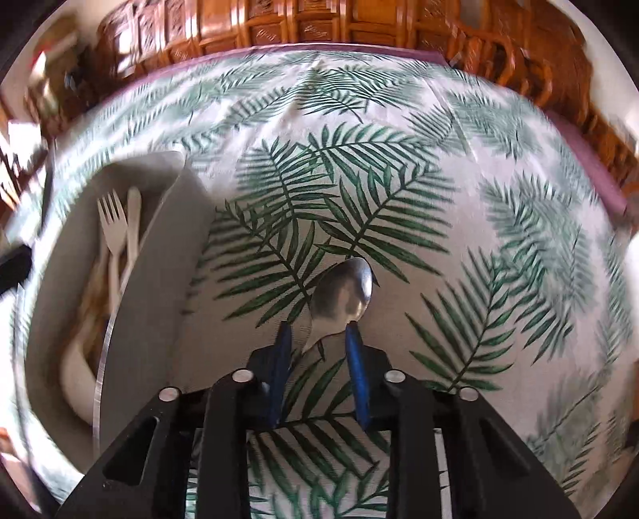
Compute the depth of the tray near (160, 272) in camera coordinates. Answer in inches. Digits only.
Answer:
4.4
